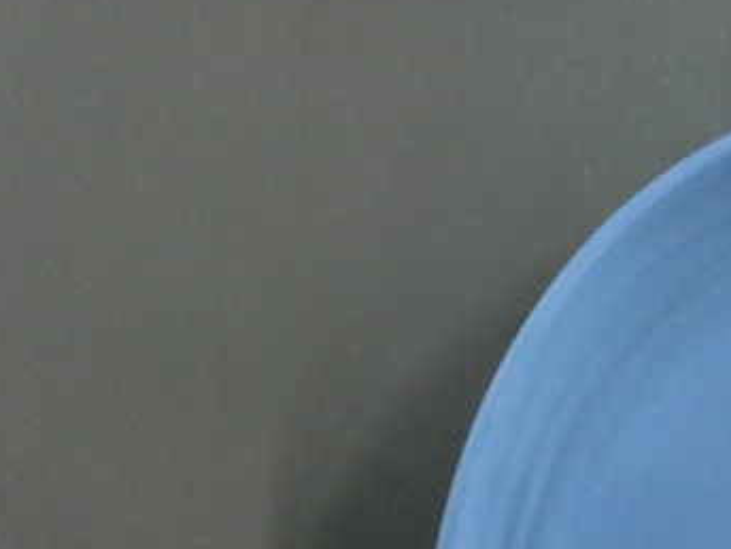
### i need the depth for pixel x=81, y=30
18 centimetres

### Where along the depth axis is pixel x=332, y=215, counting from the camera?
18 centimetres

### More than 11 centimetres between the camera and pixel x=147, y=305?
yes

